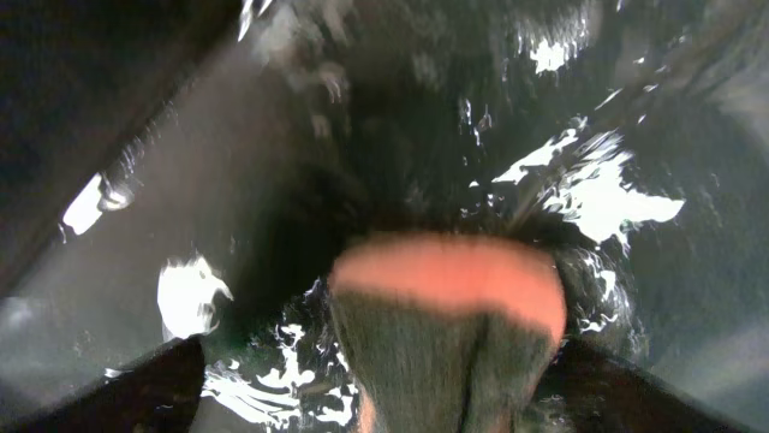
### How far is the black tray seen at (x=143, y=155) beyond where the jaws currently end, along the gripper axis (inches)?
0.6

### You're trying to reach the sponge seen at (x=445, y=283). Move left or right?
right

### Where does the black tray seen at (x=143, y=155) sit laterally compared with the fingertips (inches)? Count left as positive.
+2.2

